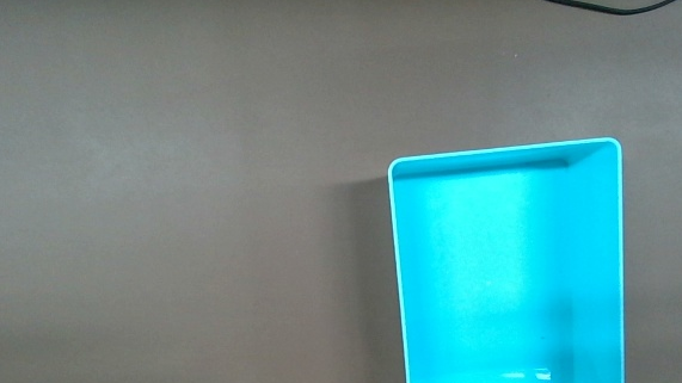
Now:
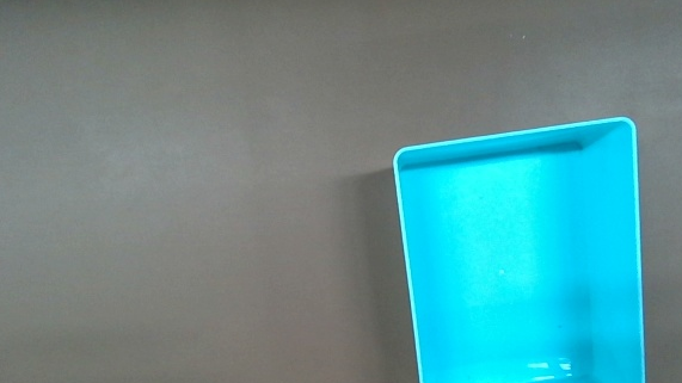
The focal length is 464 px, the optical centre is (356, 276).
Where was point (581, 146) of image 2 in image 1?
[567, 163]
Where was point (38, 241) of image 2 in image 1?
[20, 238]
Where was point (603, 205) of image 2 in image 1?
[588, 221]
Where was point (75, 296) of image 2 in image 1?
[57, 295]
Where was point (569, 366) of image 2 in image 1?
[549, 377]
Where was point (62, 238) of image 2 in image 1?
[46, 235]
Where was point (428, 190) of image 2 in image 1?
[420, 200]
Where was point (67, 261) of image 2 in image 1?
[50, 260]
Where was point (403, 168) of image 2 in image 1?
[396, 178]
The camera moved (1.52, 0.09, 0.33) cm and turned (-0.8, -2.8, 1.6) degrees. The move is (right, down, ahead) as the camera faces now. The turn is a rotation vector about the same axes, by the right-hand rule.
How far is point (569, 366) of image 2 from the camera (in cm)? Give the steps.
In image 1: (549, 377)
Lens distortion: small
With the camera's turn undone = (549, 377) rotated by (0.8, 2.8, -1.6) degrees = (578, 367)
Shift in x = 578 - 569 = 9 px, too small to triangulate
Depth ~ 59.8 cm
